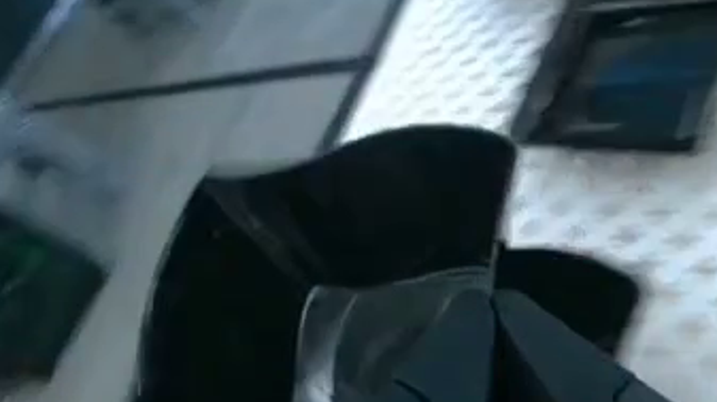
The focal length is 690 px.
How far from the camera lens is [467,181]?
14.9 cm

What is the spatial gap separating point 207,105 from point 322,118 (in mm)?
814

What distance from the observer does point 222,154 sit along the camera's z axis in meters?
2.56

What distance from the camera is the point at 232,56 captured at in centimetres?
294.0

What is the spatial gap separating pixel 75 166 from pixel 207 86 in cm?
63.3

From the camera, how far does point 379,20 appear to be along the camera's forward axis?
232.7 centimetres

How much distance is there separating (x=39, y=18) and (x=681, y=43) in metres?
4.46

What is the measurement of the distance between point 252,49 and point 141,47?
1164 millimetres

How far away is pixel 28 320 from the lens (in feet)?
8.07

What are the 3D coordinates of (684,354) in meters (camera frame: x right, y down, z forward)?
(0.078, 0.037, 0.157)

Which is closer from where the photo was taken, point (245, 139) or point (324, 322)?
point (324, 322)

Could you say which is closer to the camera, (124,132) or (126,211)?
(126,211)

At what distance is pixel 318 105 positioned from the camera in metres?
2.29

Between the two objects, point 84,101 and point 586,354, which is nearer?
point 586,354

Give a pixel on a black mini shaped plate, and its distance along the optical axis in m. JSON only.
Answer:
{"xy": [320, 275], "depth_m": 0.160}

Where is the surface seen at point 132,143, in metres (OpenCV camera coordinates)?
(-0.982, -0.253, 3.150)

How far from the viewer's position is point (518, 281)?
14.0cm

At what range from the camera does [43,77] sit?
460.5 cm
